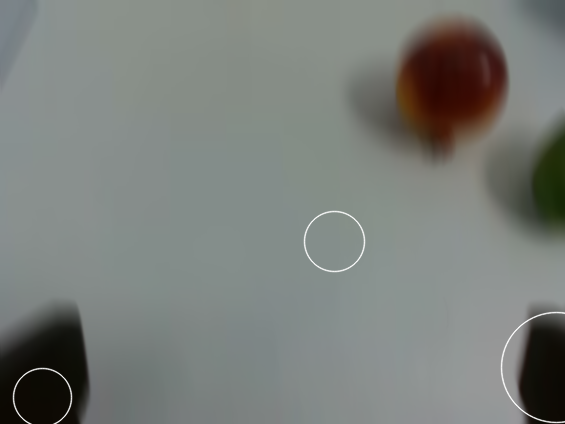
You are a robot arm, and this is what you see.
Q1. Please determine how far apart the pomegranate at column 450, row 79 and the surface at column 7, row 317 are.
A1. approx. 0.336 m

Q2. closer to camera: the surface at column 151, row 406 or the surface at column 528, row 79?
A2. the surface at column 151, row 406

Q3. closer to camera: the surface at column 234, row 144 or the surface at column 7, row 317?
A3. the surface at column 7, row 317

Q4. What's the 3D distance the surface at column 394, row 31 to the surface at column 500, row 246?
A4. approx. 0.220 m

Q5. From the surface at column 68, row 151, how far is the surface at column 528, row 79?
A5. approx. 0.387 m

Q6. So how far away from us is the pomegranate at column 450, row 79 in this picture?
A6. approx. 0.371 m

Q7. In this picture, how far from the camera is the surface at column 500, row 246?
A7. approx. 0.392 m

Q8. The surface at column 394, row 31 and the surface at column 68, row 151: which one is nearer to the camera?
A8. the surface at column 68, row 151

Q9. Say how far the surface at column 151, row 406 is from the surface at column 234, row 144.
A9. approx. 0.201 m

